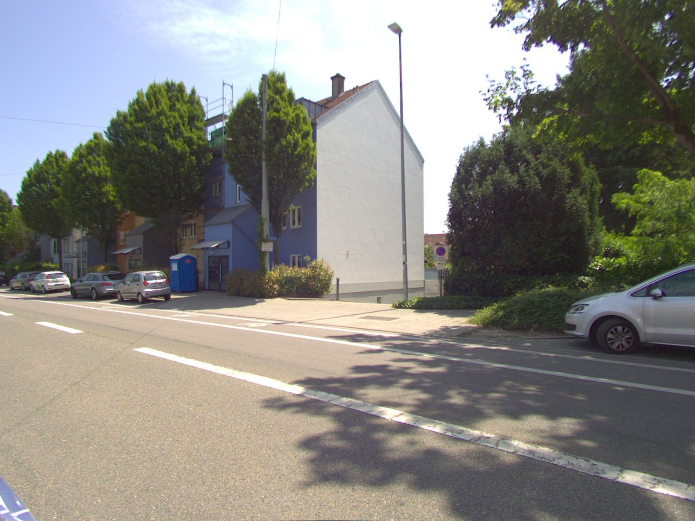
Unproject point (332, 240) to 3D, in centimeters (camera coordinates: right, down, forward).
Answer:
(-84, -112, 2467)

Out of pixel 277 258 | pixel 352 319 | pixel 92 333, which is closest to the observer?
pixel 92 333

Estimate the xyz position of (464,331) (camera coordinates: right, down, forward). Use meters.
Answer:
(2.88, 1.69, 10.81)

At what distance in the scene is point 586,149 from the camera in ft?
40.4

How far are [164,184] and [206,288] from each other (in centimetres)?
660

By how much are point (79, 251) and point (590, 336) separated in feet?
144

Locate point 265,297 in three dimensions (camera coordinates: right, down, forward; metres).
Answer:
(-3.89, 1.69, 20.43)

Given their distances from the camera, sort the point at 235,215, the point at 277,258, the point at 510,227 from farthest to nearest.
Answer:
the point at 235,215 → the point at 277,258 → the point at 510,227

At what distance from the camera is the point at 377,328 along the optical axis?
11586 mm

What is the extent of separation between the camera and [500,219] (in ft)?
56.1

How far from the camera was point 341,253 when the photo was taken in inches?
995

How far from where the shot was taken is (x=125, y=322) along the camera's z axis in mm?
12070

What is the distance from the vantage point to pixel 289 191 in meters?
21.6

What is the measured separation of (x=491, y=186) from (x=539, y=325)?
5.94 metres

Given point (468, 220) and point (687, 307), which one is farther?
point (468, 220)

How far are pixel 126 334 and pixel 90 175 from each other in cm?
2944

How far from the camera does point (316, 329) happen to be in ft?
37.0

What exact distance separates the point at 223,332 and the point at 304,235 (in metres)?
14.4

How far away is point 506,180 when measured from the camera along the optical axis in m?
14.8

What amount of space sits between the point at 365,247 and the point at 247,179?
344 inches

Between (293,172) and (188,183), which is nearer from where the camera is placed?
(293,172)

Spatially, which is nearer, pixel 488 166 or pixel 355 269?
pixel 488 166

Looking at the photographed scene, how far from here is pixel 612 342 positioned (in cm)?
793
